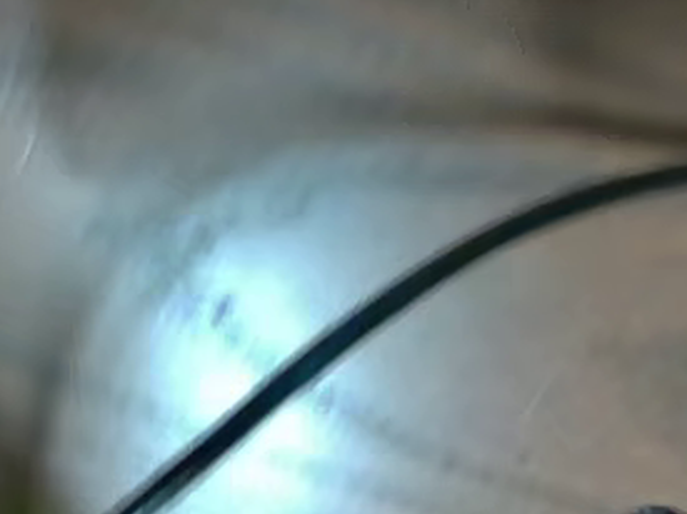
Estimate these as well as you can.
I'd like the distance from the camera to the spot at pixel (336, 432).
a: 91 millimetres b: 175 millimetres c: 649 millimetres d: 337 millimetres
=> b
how far away is the spot at pixel (293, 250) from the camera in this shot
a: 154 millimetres b: 90 millimetres
=> a
Looking at this photo, what's the depth of the spot at pixel (131, 495)?
a: 310 millimetres b: 179 millimetres c: 538 millimetres d: 103 millimetres
=> b
